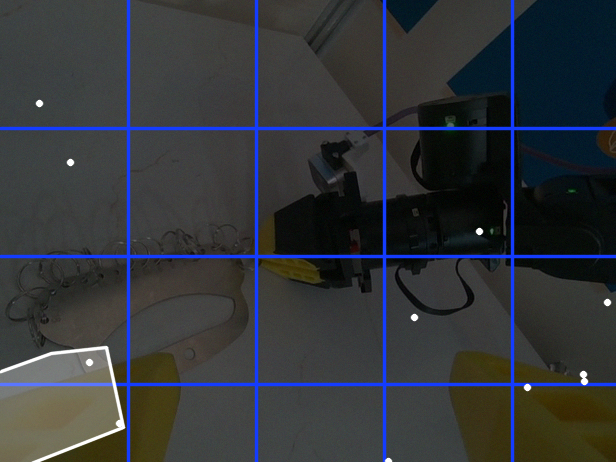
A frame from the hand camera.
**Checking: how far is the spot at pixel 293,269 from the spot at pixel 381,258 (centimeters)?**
about 7.6 centimetres

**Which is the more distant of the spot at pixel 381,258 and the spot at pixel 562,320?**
the spot at pixel 562,320

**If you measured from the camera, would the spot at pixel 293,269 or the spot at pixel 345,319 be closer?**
the spot at pixel 293,269

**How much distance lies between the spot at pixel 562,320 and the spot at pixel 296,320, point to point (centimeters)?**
about 52.3 centimetres

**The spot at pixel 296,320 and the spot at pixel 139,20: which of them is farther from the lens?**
the spot at pixel 139,20

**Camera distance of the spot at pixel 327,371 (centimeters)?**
about 32.4 centimetres

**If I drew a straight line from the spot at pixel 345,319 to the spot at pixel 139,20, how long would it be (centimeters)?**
about 39.5 centimetres

